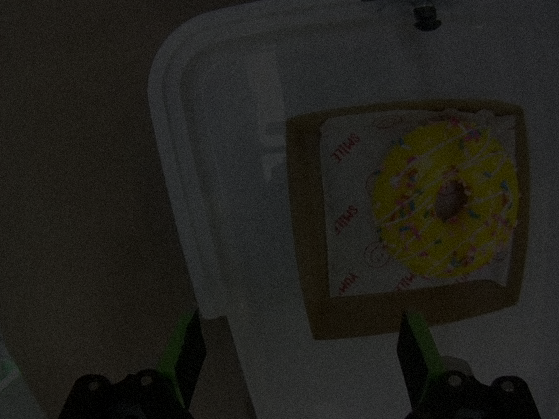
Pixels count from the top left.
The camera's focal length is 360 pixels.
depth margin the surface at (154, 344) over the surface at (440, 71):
5.7 cm
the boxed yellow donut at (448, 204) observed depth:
20.3 cm
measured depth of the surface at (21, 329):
26.2 cm
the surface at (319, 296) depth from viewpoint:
22.3 cm
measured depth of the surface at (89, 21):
20.3 cm
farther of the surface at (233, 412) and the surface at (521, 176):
the surface at (233, 412)
